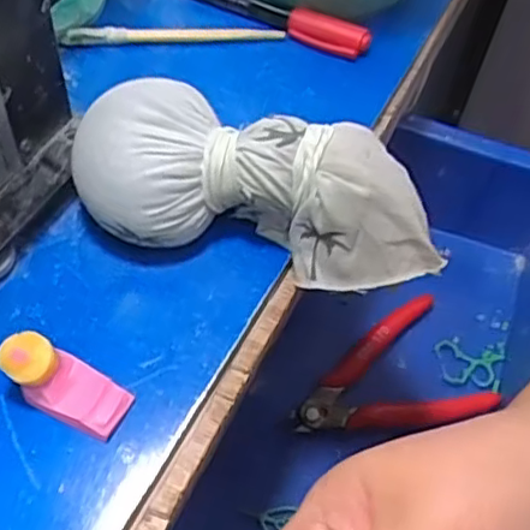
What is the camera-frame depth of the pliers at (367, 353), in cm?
39.3
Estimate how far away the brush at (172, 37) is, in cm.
35.6
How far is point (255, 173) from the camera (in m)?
0.25
